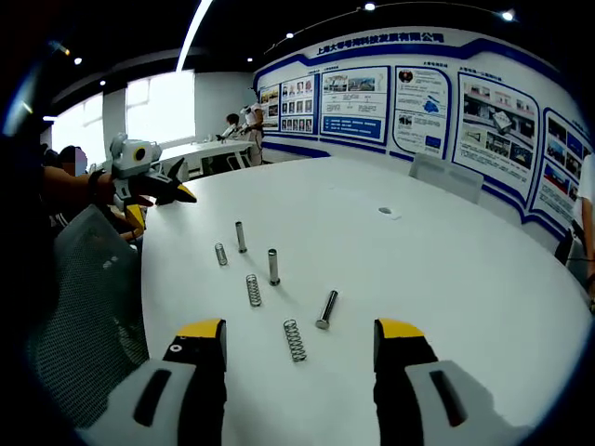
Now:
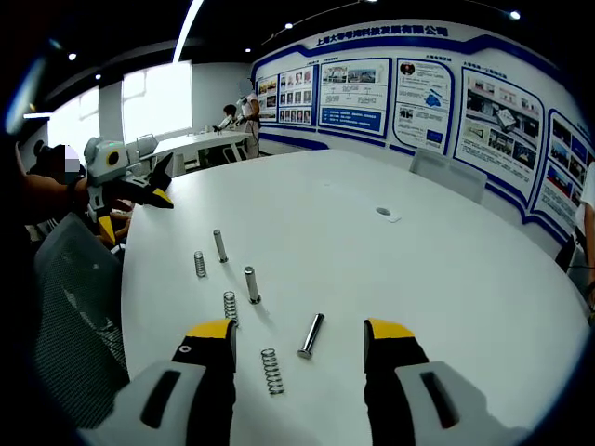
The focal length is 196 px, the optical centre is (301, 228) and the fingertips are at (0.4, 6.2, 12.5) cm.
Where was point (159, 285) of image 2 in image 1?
[181, 273]
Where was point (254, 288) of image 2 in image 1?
[275, 270]
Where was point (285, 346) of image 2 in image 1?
[305, 318]
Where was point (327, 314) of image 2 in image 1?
[339, 292]
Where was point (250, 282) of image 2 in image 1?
[272, 264]
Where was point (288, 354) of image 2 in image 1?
[308, 325]
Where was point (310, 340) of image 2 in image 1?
[327, 312]
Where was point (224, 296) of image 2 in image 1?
[246, 279]
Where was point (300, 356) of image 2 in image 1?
[319, 326]
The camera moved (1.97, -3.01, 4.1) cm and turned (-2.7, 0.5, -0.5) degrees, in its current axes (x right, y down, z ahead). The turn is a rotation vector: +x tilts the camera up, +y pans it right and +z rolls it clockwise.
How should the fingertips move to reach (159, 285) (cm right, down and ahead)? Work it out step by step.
In image 1: (181, 273)
Lens distortion: too large to triangulate
Depth by eye: about 24.7 cm
Right of the camera: about -23.0 cm
Down from the camera: about 9.3 cm
From the fingertips = (right, down, depth) - fingertips = (-23.0, 9.3, 24.7) - (0.4, 6.2, 12.5) = (-23.4, 3.1, 12.2) cm
Between the fingers? no
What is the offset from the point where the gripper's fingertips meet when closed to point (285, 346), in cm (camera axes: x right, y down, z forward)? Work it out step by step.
In image 1: (305, 318)
Lens distortion: too large to triangulate
Depth by eye: about 19.6 cm
Right of the camera: about -1.8 cm
Down from the camera: about 13.5 cm
From the fingertips = (right, down, depth) - fingertips = (-1.8, 13.5, 19.6) - (0.4, 6.2, 12.5) = (-2.2, 7.3, 7.1) cm
Between the fingers? no
